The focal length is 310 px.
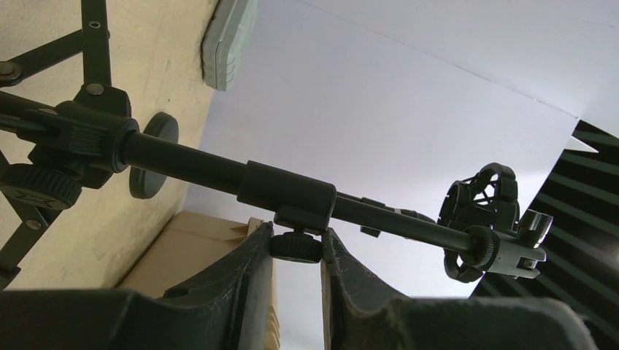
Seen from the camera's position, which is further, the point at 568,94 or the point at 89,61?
the point at 568,94

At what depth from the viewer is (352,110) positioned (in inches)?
30.10

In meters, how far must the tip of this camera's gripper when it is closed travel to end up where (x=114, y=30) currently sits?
0.204

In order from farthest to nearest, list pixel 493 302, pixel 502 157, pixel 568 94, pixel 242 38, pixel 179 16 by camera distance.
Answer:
pixel 502 157, pixel 568 94, pixel 242 38, pixel 179 16, pixel 493 302

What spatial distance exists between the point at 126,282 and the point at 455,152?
2.556ft

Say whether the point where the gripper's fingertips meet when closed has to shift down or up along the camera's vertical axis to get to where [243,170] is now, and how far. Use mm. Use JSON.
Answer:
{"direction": "up", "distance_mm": 27}

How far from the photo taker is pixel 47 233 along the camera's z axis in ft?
0.715

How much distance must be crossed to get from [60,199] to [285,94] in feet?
2.152

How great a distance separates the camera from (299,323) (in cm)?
89.1

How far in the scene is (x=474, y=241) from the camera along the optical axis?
166mm

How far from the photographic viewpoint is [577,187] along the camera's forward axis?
1402mm

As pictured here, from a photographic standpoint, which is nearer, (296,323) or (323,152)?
(323,152)

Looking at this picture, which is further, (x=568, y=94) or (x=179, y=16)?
(x=568, y=94)

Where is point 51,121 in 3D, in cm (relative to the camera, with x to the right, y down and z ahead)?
(-8.8, -1.9, 10.4)

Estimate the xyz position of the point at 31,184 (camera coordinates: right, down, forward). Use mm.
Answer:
(-95, 2, 104)

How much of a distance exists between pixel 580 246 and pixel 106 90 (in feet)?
5.879

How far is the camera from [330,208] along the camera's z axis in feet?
0.436

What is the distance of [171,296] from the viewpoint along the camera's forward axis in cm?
6.7

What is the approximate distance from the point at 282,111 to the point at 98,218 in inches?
19.89

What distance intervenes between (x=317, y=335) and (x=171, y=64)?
2.694 ft

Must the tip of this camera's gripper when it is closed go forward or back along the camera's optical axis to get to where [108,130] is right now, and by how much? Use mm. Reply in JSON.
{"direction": "back", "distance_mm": 31}

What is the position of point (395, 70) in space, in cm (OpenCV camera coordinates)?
(19.7, -26.0, 75.5)

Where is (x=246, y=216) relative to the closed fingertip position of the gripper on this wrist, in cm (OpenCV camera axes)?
(-16.3, 7.4, 64.2)

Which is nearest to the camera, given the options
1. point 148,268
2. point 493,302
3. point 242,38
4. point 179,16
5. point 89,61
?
point 493,302

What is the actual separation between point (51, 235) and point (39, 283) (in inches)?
1.47

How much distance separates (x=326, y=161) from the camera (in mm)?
786

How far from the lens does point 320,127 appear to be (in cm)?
76.4
